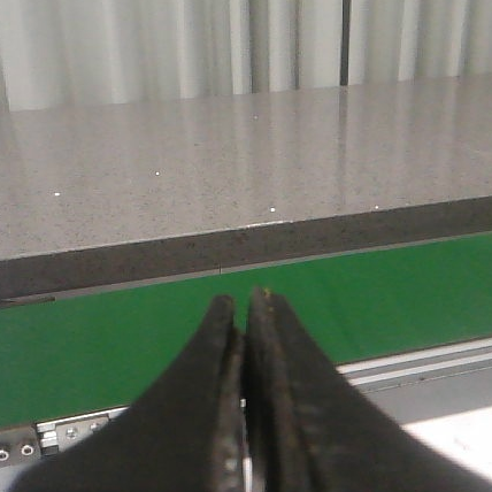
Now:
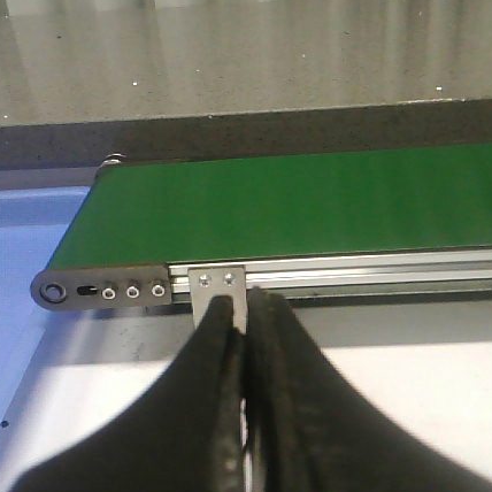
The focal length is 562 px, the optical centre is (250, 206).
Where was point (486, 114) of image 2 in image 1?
[312, 231]
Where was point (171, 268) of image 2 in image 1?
[39, 426]
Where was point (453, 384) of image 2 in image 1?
hidden
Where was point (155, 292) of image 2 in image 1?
[25, 452]
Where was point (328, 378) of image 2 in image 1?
on the gripper
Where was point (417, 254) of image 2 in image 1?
hidden
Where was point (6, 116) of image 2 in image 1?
out of view
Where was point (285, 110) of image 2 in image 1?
[142, 241]
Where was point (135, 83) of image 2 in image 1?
out of view
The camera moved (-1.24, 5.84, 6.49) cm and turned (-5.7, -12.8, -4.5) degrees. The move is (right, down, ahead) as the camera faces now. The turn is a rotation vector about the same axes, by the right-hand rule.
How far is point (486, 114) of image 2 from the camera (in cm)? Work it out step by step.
Same point in image 1: (312, 231)
Lens distortion: small
Without the rotation = (312, 231) rotated by (5.7, 12.8, 4.5) degrees = (444, 185)
Disparity in y = 185 - 114 = 71 px
Pixels from centre = 185 - 206 = -21 px
Depth = (focal length * move down - pixels from centre * move ahead) / disparity = (562 * 5.84 - (-21) * 6.49) / 71 = (3282.08 - (-136.29)) / 71 = 3418.37 / 71 = 48.1 cm
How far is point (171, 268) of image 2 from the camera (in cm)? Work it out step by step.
Same point in image 1: (39, 426)
Lens distortion: small
Without the rotation = (39, 426) rotated by (5.7, 12.8, 4.5) degrees = (165, 342)
Disparity in y = 342 - 268 = 74 px
Pixels from centre = 342 - 206 = 136 px
Depth = (focal length * move down - pixels from centre * move ahead) / disparity = (562 * 5.84 - 136 * 6.49) / 74 = (3282.08 - 882.64) / 74 = 2399.44 / 74 = 32.4 cm
